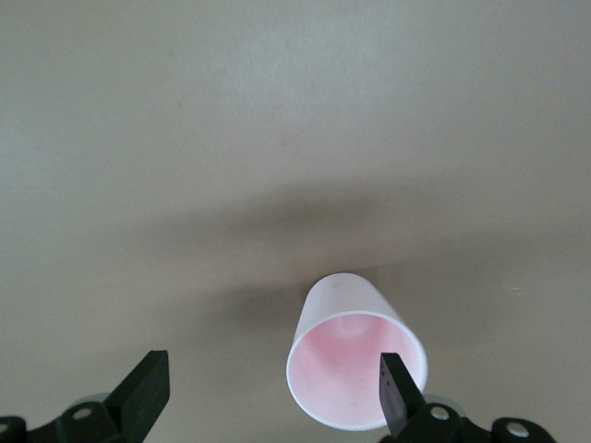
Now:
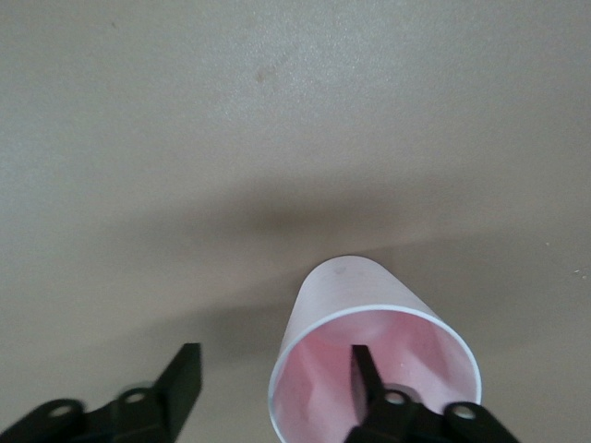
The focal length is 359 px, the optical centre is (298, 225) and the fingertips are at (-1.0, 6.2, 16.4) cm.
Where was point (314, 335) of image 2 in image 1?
[316, 330]
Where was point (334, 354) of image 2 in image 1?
[331, 344]
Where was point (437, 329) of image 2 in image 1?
[402, 331]
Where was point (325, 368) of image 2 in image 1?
[324, 354]
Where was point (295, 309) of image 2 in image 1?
[303, 312]
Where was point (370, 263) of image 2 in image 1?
[360, 279]
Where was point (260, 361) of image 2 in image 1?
[270, 339]
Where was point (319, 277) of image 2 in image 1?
[322, 289]
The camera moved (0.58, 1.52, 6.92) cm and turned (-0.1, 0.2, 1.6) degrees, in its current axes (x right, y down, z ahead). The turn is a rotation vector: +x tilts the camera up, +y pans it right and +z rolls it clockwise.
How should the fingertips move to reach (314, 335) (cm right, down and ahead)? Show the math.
In image 1: (316, 330)
Lens distortion: small
With the camera's turn undone = (316, 330) rotated by (0.1, -0.2, -1.6) degrees = (318, 329)
Disparity in y = 329 - 335 = -6 px, too small to triangulate
Estimated depth: about 20.6 cm
Right of the camera = (x - centre x) * depth / focal length = (314 - 298) * 20.6 / 359 = 0.9 cm
Down from the camera = (y - centre y) * depth / focal length = (335 - 225) * 20.6 / 359 = 6.3 cm
Offset = (right, down, depth) - fingertips = (0.9, 6.3, 20.6) - (-1.0, 6.2, 16.4) = (1.9, 0.1, 4.2) cm
Is that point where the fingertips would close? no
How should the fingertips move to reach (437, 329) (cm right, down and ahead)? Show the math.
In image 1: (402, 331)
Lens distortion: small
With the camera's turn undone = (402, 331) rotated by (0.1, -0.2, -1.6) degrees = (403, 327)
Disparity in x = 403 - 437 = -34 px
Pixels from centre = 403 - 298 = 105 px
Depth = (focal length * move right - pixels from centre * move ahead) / disparity = (359 * 0.58 - 105 * 6.92) / (-34) = (208.22 - 726.6) / (-34) = -518.38 / (-34) = 15.2 cm
Right of the camera = (x - centre x) * depth / focal length = (437 - 298) * 15.2 / 359 = 5.9 cm
Down from the camera = (y - centre y) * depth / focal length = (329 - 225) * 15.2 / 359 = 4.4 cm
Offset = (right, down, depth) - fingertips = (5.9, 4.4, 15.2) - (-1.0, 6.2, 16.4) = (6.9, -1.8, -1.2) cm
Is that point where the fingertips would close? no
